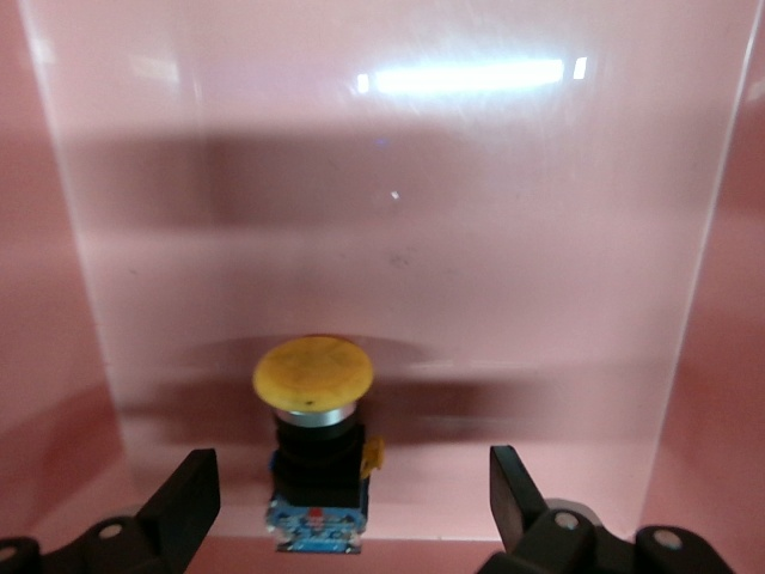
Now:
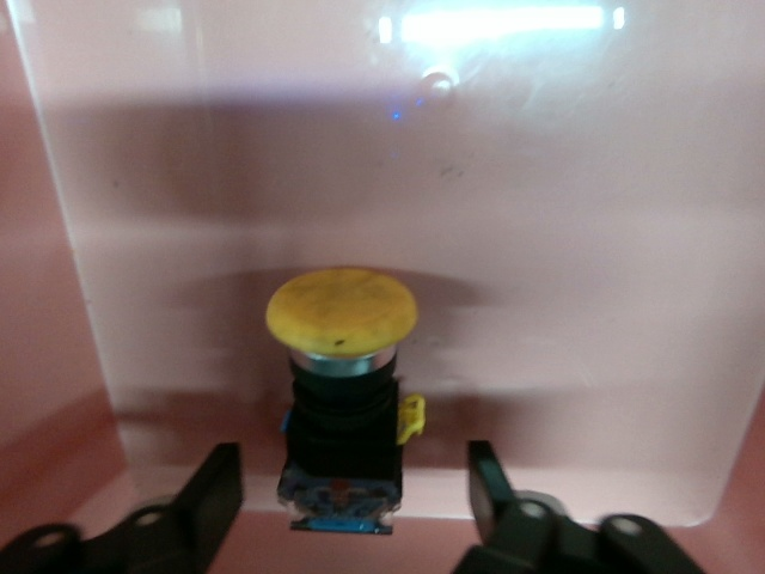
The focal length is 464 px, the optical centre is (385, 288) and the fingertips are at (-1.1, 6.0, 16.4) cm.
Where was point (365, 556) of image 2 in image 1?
[338, 573]
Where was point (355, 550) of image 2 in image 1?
[331, 567]
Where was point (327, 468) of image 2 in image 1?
[305, 499]
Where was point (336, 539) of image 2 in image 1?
[315, 559]
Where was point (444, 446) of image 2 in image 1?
[399, 480]
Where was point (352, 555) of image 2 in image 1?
[329, 571]
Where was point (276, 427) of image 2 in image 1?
[264, 464]
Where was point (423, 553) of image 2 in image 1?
[387, 569]
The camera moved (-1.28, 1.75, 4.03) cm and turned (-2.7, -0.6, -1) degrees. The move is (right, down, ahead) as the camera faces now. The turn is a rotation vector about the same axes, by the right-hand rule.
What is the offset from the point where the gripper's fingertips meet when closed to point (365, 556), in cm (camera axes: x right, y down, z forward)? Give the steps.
Same point in image 1: (338, 573)
Lens distortion: small
Corrected for the turn = (338, 573) rotated by (2.7, 0.6, 1) degrees = (339, 543)
Shift in x = 339 - 365 = -26 px
Pixels from centre = 339 - 385 = -46 px
Depth = (focal length * move right - pixels from centre * move ahead) / shift = (464 * (-1.28) - (-46) * 4.03) / (-26) = (-593.92 - (-185.38)) / (-26) = -408.54 / (-26) = 15.7 cm
Right of the camera = (x - centre x) * depth / focal length = (365 - 385) * 15.7 / 464 = -0.7 cm
Down from the camera = (y - centre y) * depth / focal length = (556 - 288) * 15.7 / 464 = 9.1 cm
From the fingertips = (right, down, depth) - fingertips = (-0.7, 9.1, 15.7) - (-1.1, 6.0, 16.4) = (0.4, 3.1, -0.7) cm
Between the fingers? no
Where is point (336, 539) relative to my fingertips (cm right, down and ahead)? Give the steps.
Same point in image 1: (315, 559)
Lens distortion: small
Corrected for the turn = (315, 559) rotated by (2.7, 0.6, 1) degrees = (317, 529)
Shift in x = 317 - 336 = -19 px
Pixels from centre = 317 - 385 = -68 px
Depth = (focal length * move right - pixels from centre * move ahead) / shift = (464 * (-1.28) - (-68) * 4.03) / (-19) = (-593.92 - (-274.04)) / (-19) = -319.88 / (-19) = 16.8 cm
Right of the camera = (x - centre x) * depth / focal length = (336 - 385) * 16.8 / 464 = -1.8 cm
Down from the camera = (y - centre y) * depth / focal length = (539 - 288) * 16.8 / 464 = 9.1 cm
From the fingertips = (right, down, depth) - fingertips = (-1.8, 9.1, 16.8) - (-1.1, 6.0, 16.4) = (-0.7, 3.1, 0.4) cm
Between the fingers? no
